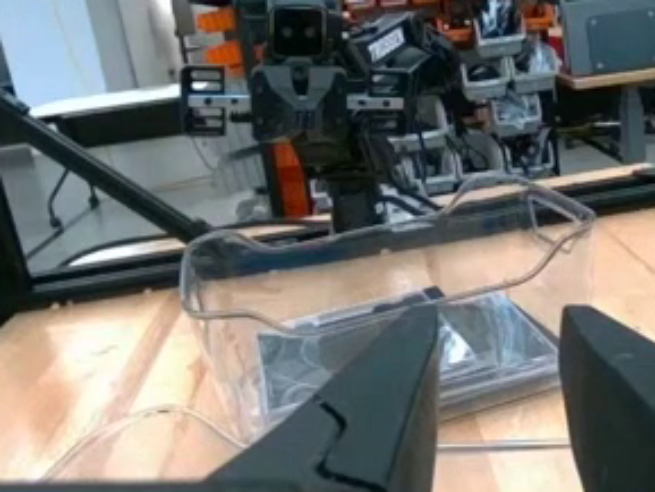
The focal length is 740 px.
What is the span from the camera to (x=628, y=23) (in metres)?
2.052

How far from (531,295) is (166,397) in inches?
10.87

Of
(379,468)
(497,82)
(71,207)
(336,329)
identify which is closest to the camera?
(379,468)

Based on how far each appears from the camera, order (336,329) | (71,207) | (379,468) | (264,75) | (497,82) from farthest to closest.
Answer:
1. (71,207)
2. (497,82)
3. (264,75)
4. (336,329)
5. (379,468)

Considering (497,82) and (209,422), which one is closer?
(209,422)

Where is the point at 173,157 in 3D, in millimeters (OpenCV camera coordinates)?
(-718, -425, 3605)

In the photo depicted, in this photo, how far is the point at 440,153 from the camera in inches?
87.44

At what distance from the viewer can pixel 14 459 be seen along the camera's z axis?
525 millimetres

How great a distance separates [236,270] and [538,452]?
272 millimetres

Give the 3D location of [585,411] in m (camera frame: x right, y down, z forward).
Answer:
(0.032, 0.021, 0.090)

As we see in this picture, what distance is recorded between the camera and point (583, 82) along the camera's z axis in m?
2.054

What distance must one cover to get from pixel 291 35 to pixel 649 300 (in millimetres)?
357

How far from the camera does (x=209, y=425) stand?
0.513 metres

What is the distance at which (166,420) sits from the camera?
533mm

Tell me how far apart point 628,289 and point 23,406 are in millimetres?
481

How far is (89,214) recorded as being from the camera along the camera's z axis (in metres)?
3.627

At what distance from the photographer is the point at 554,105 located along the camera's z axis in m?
2.206

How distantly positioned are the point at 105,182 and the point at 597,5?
176.2cm

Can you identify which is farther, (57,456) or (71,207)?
(71,207)

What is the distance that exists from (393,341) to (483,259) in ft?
1.666

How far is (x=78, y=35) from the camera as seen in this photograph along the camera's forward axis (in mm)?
4279

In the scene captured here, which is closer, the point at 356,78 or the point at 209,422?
the point at 209,422

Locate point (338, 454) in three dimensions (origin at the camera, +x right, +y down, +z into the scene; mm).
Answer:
(1, 18, 64)
